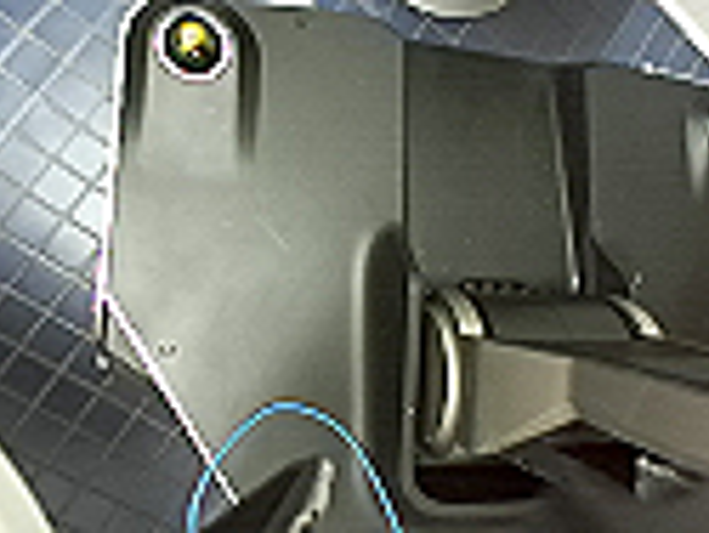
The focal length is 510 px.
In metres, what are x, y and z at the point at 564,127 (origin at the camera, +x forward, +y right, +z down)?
(0.518, 0.220, -0.146)

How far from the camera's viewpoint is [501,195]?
0.494 meters

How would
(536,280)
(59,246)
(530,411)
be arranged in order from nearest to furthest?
1. (530,411)
2. (536,280)
3. (59,246)

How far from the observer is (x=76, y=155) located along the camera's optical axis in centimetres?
63.3

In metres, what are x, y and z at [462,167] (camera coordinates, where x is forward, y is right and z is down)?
(0.492, 0.106, -0.097)

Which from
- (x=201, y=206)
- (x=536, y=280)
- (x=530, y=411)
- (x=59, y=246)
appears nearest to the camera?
(x=530, y=411)

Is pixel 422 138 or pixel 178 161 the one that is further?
pixel 422 138

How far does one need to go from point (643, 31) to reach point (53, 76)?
890 millimetres

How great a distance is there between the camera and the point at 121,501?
66.0 centimetres

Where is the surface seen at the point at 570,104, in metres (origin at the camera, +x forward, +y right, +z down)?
(0.511, 0.223, -0.167)

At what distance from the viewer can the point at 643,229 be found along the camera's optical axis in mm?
488

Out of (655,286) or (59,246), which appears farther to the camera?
(59,246)

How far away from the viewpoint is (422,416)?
0.376 m

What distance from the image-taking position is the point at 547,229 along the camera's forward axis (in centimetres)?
49.7

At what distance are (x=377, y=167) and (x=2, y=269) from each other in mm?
477

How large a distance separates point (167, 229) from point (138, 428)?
0.386 metres

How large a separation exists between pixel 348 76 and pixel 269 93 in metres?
0.070

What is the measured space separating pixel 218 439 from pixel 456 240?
10.45 inches

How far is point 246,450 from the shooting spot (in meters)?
0.378

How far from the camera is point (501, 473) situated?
1.451 feet

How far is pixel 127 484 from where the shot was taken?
26.10 inches

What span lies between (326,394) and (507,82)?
14.54 inches

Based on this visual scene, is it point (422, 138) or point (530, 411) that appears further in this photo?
point (422, 138)
